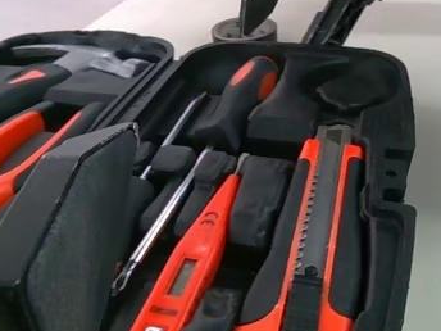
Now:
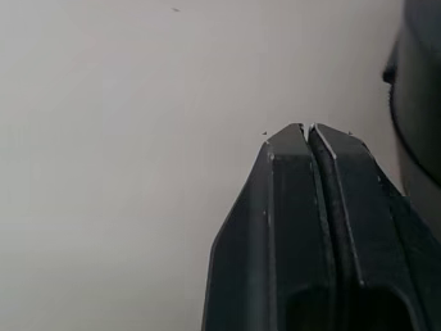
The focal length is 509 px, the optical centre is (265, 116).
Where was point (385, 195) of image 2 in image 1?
on the gripper
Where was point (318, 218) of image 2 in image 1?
on the gripper
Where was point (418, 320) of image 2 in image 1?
on the gripper
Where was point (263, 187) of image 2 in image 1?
on the gripper
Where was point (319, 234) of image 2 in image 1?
on the gripper
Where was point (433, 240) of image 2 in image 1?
on the gripper
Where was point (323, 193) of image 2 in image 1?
on the gripper
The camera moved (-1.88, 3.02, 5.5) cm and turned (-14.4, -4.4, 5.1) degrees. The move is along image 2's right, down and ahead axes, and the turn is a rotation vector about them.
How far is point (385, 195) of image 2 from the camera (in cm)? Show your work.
In image 1: it moves with the camera, so can't triangulate
Estimated depth ≈ 7.1 cm
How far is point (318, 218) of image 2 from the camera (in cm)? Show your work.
In image 1: it moves with the camera, so can't triangulate
Estimated depth ≈ 6.8 cm
